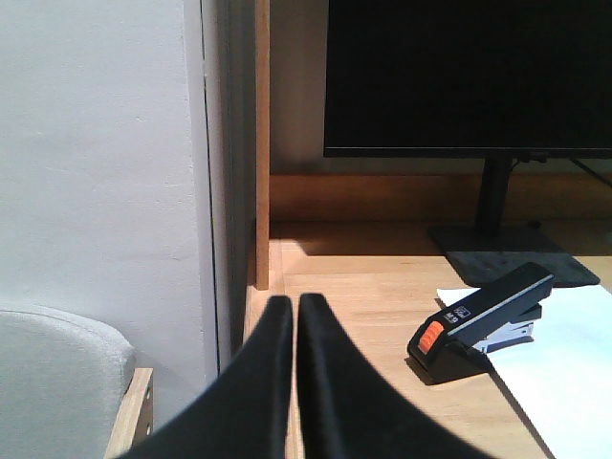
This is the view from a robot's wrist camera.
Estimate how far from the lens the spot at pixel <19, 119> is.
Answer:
19.0in from the camera.
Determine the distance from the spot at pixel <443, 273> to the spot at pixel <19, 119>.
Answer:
~20.8in
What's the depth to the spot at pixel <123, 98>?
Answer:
Its depth is about 19.0in.
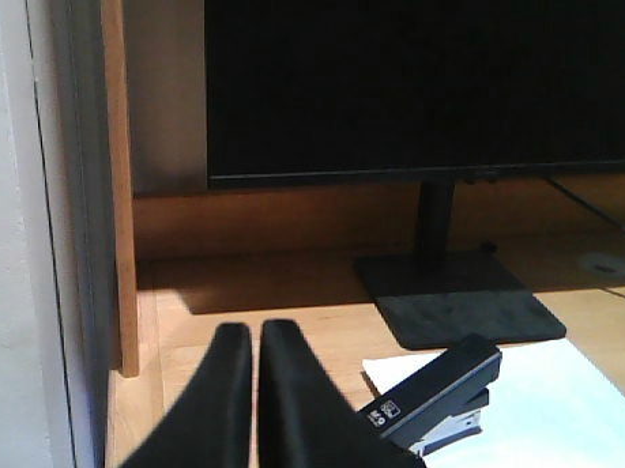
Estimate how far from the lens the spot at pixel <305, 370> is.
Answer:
3.8in from the camera.
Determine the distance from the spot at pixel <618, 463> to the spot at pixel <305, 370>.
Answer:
~20.3in
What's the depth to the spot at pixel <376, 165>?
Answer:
Its depth is about 24.6in.
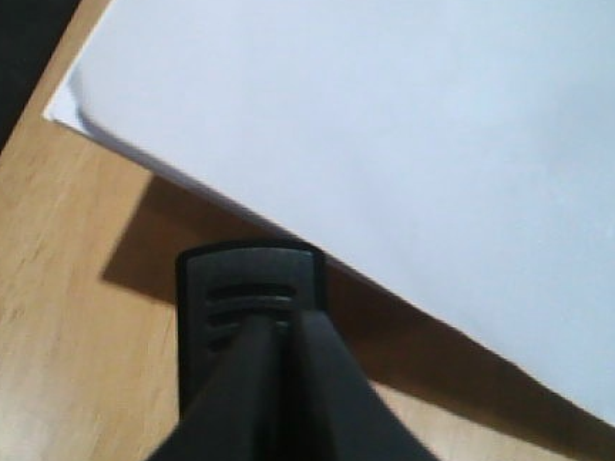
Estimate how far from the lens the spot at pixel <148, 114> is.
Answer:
7.6in from the camera.
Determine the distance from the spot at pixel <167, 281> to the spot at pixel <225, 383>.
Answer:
~5.7in
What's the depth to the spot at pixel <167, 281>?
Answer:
Its depth is about 9.2in.
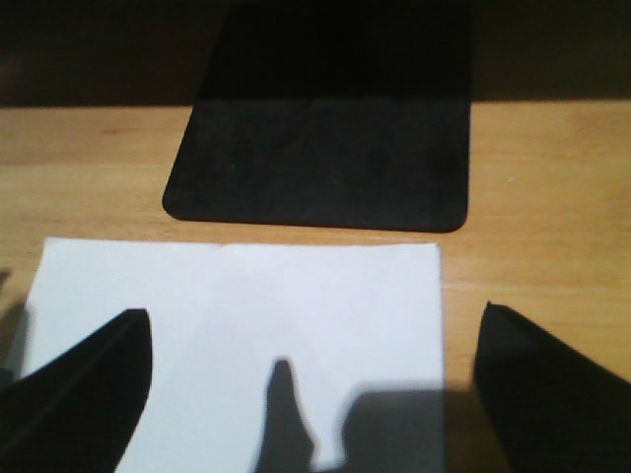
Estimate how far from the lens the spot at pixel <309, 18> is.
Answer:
13.6in from the camera.
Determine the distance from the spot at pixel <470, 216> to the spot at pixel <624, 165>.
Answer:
~3.0in
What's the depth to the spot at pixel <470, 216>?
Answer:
Its depth is about 9.5in.
